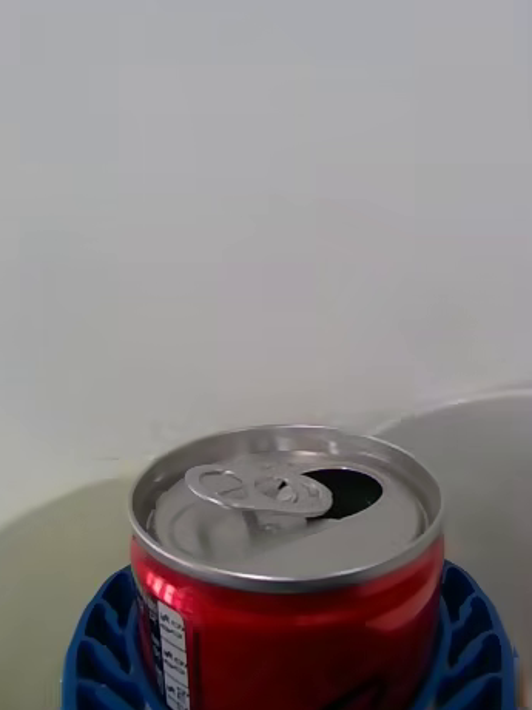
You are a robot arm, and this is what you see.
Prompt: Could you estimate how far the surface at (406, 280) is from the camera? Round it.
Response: The surface at (406, 280) sits about 33 centimeters away.

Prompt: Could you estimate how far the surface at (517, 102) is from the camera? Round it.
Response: The surface at (517, 102) sits about 30 centimeters away.

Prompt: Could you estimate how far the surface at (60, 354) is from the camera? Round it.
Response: The surface at (60, 354) sits about 38 centimeters away.

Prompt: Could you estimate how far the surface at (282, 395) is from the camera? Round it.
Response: The surface at (282, 395) sits about 36 centimeters away.

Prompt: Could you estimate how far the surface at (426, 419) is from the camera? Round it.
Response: The surface at (426, 419) sits about 35 centimeters away.

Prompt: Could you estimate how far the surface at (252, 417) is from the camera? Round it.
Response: The surface at (252, 417) sits about 37 centimeters away.

